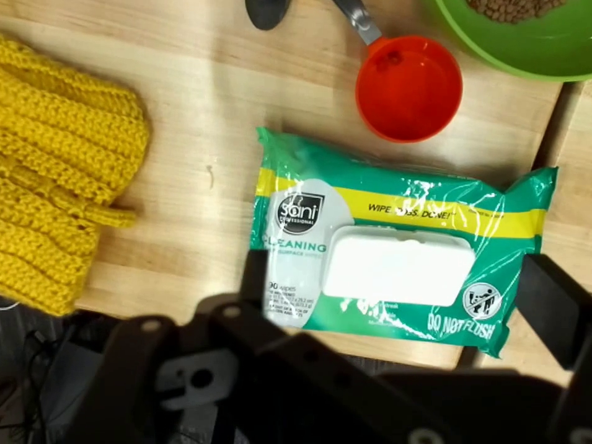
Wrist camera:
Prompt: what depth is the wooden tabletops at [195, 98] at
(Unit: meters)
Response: approx. 0.358 m

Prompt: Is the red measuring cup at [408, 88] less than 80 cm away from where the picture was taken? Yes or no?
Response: yes

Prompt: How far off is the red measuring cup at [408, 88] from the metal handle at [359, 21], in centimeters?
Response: approx. 6.4 cm

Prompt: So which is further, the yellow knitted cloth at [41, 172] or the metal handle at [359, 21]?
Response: the yellow knitted cloth

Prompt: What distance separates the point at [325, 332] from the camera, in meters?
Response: approx. 0.423 m

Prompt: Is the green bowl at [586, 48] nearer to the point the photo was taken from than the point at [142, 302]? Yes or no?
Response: yes

